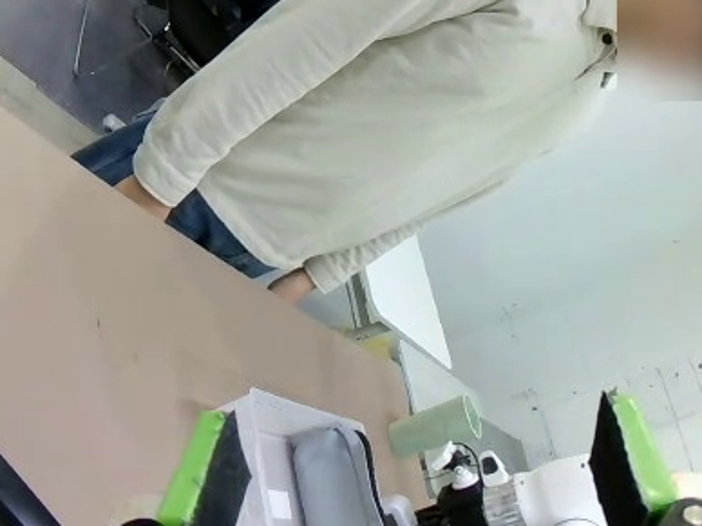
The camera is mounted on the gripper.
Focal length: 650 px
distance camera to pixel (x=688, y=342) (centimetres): 292.4
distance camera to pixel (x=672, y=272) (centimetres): 307.6
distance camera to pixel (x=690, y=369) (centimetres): 287.7
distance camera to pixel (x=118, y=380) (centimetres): 58.7
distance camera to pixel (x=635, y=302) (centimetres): 307.9
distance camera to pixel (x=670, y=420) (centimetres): 283.1
